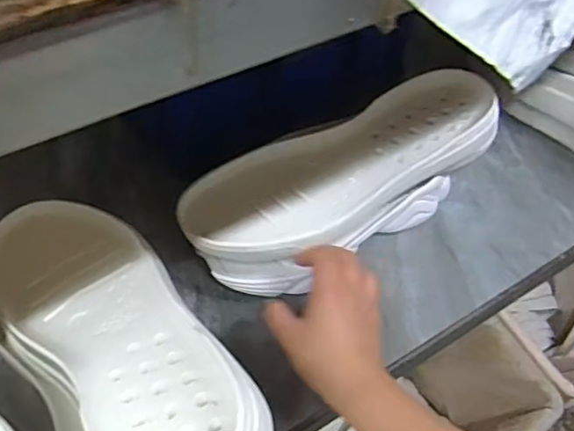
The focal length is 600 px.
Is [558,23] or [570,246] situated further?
[570,246]

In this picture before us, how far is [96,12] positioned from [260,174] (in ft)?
1.321

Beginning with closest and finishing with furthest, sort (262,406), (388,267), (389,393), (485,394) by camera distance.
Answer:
(262,406) < (389,393) < (388,267) < (485,394)

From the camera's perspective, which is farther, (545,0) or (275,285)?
(275,285)

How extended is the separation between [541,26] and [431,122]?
1.093 ft

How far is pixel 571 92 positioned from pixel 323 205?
33.0cm

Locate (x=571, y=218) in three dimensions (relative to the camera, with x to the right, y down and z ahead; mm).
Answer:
(299, 4, 642)

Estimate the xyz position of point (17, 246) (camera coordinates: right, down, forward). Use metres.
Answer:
(-0.209, 0.024, 0.457)

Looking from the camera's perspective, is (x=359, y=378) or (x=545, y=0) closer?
(x=545, y=0)

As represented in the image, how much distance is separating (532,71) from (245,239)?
307 mm

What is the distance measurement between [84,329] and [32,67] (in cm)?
29.7

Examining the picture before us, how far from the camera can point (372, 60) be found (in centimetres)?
67.1

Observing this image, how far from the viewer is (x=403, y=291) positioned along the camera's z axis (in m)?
0.561

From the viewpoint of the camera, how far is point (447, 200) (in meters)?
0.646

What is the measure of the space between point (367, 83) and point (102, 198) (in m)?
0.315

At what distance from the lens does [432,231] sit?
2.020 feet

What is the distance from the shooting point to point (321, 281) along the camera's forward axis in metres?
0.464

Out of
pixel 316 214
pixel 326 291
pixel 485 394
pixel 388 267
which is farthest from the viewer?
pixel 485 394

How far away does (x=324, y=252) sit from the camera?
48.2 centimetres

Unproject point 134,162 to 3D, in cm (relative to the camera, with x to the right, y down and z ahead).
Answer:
(-16.8, -5.8, 65.9)

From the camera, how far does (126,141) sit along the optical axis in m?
0.684

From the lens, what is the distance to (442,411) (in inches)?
50.20

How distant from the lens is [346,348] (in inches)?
16.77
